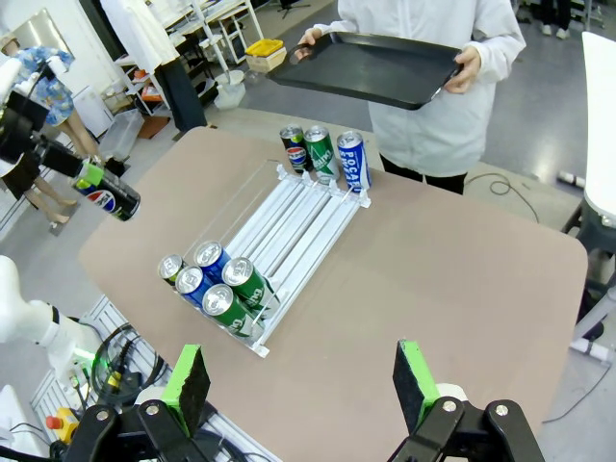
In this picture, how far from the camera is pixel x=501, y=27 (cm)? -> 52.6 centimetres.
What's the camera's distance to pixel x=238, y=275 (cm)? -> 52.0 centimetres.
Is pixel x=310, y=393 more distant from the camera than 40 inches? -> No.
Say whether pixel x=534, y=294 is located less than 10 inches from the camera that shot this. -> No.
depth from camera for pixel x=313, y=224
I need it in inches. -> 28.2 inches.
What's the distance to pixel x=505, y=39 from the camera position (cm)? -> 53.4 centimetres.
